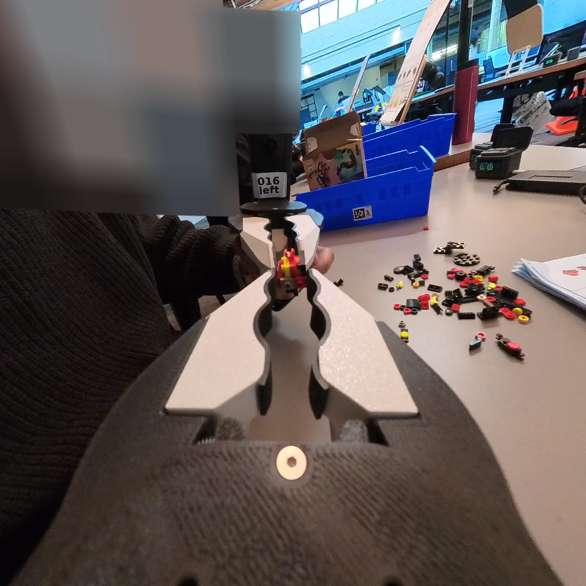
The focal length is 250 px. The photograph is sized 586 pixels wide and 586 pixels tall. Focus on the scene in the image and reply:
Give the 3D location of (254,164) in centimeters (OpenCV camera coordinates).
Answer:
(-4.1, -13.6, 25.9)

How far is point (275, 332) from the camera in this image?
350mm

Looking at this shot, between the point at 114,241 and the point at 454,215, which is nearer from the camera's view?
the point at 114,241

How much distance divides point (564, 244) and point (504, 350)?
223mm

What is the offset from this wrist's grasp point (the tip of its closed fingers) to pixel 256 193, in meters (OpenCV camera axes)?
(-0.042, -0.100, 0.132)

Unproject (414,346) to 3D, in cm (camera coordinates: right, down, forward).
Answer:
(13.1, 5.7, 26.5)

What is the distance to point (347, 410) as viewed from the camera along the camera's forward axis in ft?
0.221

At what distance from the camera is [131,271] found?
0.938 ft

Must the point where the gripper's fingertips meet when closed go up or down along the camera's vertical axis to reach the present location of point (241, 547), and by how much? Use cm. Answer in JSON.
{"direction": "down", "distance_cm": 5.6}

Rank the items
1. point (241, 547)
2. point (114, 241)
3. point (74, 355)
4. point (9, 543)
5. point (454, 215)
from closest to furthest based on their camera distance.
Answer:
1. point (241, 547)
2. point (9, 543)
3. point (74, 355)
4. point (114, 241)
5. point (454, 215)

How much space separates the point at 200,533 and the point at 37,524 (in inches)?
8.60

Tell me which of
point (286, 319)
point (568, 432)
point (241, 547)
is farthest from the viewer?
point (286, 319)

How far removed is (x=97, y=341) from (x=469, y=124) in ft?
3.673

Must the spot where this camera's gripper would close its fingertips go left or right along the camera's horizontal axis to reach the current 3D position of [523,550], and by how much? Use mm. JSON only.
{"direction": "right", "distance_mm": 40}

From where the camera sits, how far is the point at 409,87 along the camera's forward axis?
3.336 feet

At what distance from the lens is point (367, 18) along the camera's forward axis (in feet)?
15.685

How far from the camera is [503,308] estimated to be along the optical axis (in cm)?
26.5

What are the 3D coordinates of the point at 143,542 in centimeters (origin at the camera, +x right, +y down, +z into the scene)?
(-2.4, 4.1, 4.0)

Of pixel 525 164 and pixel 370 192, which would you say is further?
pixel 525 164

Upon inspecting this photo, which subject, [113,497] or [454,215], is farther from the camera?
[454,215]

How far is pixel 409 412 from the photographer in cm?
6.3

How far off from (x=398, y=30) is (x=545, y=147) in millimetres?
6468

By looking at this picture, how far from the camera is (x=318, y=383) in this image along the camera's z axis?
7.2 centimetres

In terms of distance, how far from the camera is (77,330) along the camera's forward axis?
0.703ft

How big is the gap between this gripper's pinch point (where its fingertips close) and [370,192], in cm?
44.4

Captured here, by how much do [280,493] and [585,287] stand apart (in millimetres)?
361

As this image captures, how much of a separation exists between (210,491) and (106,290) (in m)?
0.279
